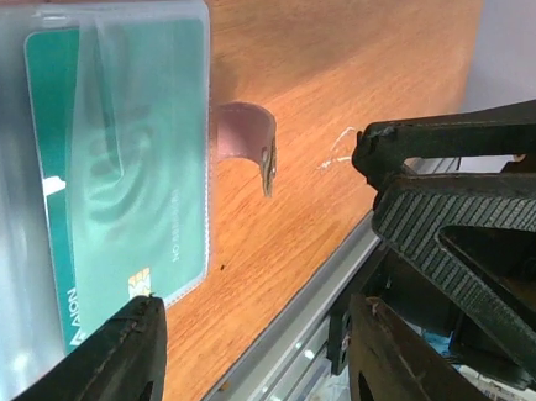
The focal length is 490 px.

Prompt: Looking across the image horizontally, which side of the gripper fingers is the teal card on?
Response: Left.

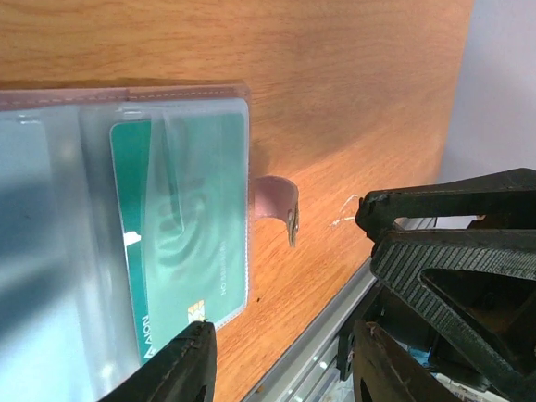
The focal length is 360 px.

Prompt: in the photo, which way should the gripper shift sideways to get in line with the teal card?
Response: Left.

